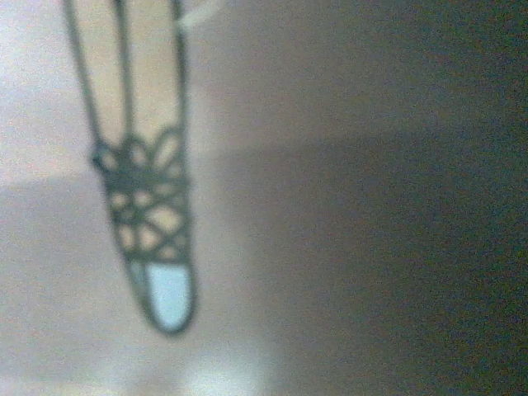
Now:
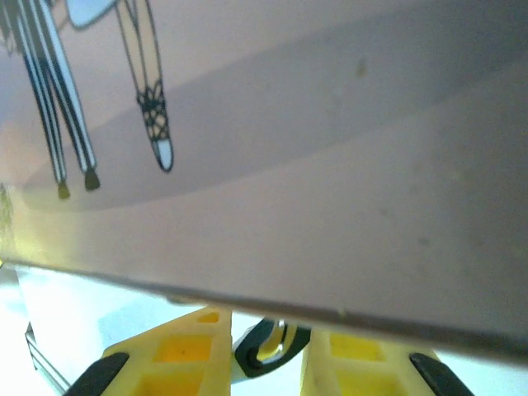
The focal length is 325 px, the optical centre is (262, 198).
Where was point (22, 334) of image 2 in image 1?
out of view
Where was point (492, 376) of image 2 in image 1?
out of view
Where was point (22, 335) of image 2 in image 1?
out of view
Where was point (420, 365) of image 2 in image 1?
on the gripper
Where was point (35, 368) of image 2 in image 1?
out of view
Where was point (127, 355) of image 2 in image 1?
on the gripper
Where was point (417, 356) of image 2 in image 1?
on the gripper
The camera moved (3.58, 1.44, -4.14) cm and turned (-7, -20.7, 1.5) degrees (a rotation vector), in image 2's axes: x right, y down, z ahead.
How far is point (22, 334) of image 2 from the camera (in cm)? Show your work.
Match in image 1: out of view, so can't triangulate
Depth by eye ≈ 58.7 cm
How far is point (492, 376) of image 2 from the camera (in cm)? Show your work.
Match in image 1: out of view, so can't triangulate
Depth by eye ≈ 10.4 cm
